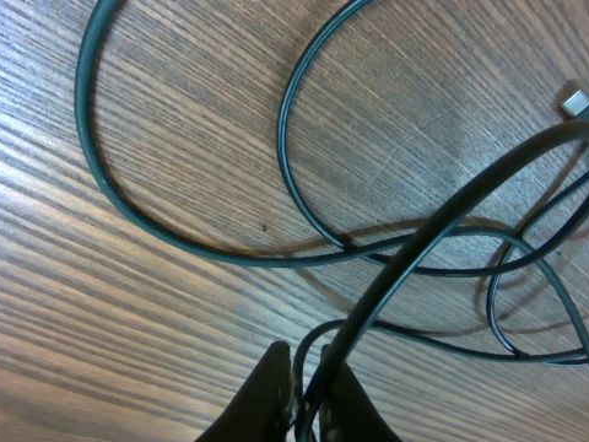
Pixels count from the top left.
Query: How far does pixel (453, 189) lie from the point of view of this shot?
Result: 15.7 cm
Query: How far does pixel (331, 259) lie from the point of view of this shot?
Result: 16.4 cm
Query: How far does pixel (42, 58) lie from the point of view of this shot?
Result: 11.3 cm
Query: How far does pixel (500, 375) lie from the point of view of this shot?
Result: 23.6 cm
Query: How far does pixel (357, 184) lie from the point of view of this shot?
Result: 14.9 cm
Query: How far does pixel (285, 39) lie from the point of view of this shot?
Result: 11.9 cm
Query: Checking: how far is pixel (363, 264) from my camera right now?
Result: 17.1 cm
